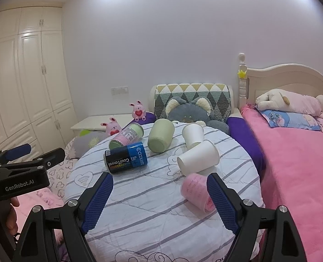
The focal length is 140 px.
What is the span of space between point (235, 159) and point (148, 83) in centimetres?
121.2

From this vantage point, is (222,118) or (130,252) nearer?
(130,252)

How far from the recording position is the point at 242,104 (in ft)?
3.666

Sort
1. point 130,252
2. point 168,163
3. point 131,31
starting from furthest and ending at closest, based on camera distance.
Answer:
1. point 131,31
2. point 168,163
3. point 130,252

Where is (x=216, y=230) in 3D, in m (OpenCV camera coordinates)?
(0.093, 0.166, 0.179)

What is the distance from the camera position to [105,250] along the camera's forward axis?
0.162 meters

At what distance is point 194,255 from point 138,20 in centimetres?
160.5

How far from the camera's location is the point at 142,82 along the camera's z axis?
138.0 centimetres

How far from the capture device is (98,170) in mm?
363

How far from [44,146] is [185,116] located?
1.763 m

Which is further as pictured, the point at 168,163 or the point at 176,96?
the point at 176,96

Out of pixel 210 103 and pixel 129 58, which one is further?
pixel 129 58

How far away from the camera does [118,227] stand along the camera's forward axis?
8.06 inches

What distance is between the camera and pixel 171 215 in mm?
226

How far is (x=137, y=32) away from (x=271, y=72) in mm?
1327

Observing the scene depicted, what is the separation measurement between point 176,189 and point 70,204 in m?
0.250

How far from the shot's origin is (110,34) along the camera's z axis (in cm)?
120.2

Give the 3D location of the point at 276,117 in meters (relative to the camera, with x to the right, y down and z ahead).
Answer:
(0.833, -0.112, 0.769)

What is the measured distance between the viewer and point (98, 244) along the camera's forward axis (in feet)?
0.555

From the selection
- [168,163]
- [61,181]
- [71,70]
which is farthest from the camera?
[71,70]

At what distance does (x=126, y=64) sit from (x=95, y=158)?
1.211 m

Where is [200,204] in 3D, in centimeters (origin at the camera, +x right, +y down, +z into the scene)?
(6.6, 12.2, 20.7)

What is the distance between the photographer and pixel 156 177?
327 mm
